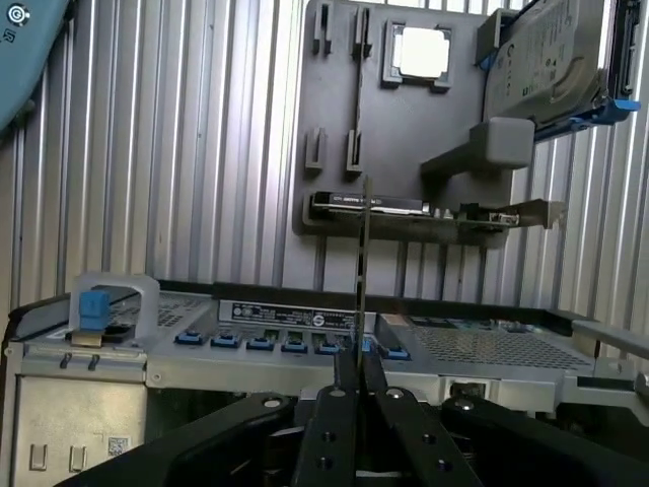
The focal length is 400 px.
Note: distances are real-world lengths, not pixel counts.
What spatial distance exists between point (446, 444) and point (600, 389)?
22.0 centimetres

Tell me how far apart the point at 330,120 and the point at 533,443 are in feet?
1.072

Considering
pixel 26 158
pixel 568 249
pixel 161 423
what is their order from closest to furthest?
pixel 161 423
pixel 26 158
pixel 568 249

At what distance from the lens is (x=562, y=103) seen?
263mm

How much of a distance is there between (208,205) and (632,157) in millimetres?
422

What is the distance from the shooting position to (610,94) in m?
0.230

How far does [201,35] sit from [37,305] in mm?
274

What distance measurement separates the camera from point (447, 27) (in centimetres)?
35.9

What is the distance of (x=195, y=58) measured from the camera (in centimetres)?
36.4

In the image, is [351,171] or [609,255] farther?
[609,255]

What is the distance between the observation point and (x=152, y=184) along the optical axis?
366 millimetres

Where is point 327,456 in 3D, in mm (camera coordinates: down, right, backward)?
(41, 1, -78)

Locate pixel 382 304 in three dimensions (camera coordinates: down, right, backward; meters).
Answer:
(0.052, 0.054, -0.368)

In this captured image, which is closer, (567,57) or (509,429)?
(509,429)

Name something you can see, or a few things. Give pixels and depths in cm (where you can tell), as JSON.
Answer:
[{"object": "ram", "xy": [361, 253]}, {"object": "chip", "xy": [421, 50], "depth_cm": 35.5}, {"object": "drive", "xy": [543, 61], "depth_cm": 28.6}]

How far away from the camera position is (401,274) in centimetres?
38.6

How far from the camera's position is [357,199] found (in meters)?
0.302

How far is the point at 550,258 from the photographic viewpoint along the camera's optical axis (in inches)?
15.55
